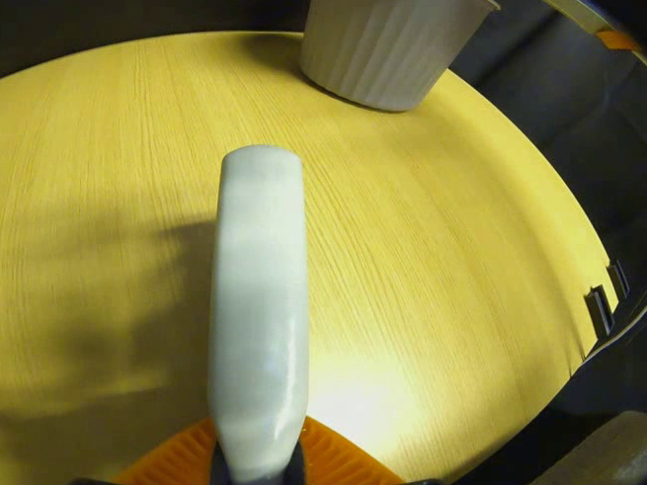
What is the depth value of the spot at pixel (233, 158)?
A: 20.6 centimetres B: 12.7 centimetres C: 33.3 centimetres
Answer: B: 12.7 centimetres
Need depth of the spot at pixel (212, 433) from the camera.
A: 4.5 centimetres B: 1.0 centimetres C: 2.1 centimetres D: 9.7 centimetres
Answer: D: 9.7 centimetres
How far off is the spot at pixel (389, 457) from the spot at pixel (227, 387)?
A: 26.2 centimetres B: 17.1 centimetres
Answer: B: 17.1 centimetres
